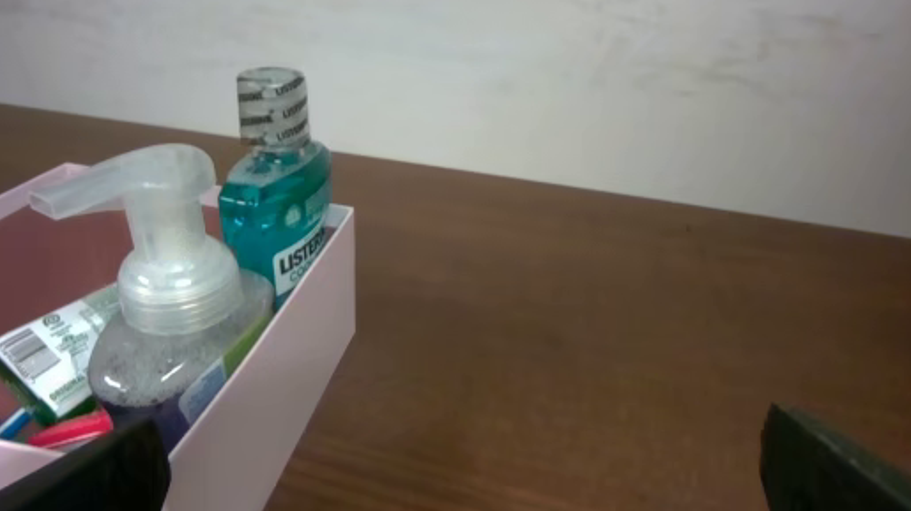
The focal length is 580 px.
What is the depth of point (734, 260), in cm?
50.3
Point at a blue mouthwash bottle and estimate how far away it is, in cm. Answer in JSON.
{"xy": [275, 197], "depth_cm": 26.6}
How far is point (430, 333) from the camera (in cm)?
38.5
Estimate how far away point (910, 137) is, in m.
0.52
